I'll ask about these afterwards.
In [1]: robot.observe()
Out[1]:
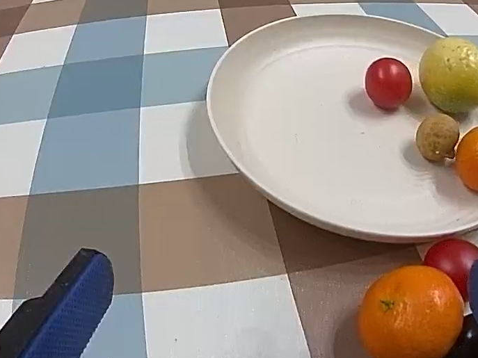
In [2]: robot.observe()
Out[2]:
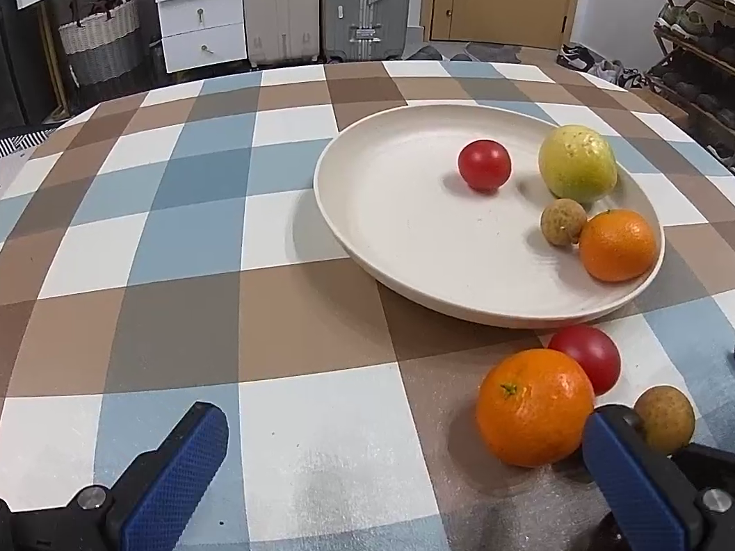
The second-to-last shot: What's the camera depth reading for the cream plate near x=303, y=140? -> Estimated at 10 inches.
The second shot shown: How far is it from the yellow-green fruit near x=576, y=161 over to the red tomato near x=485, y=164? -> Straight line: 2 inches.
